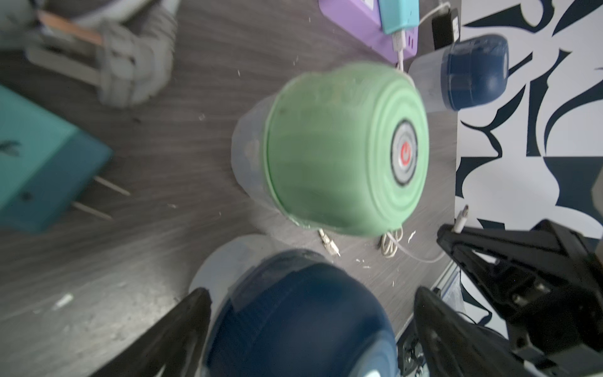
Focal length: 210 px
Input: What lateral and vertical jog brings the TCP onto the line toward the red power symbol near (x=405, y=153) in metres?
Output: 0.04 right; 0.06 up
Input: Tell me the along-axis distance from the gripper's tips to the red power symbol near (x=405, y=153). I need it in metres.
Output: 0.03
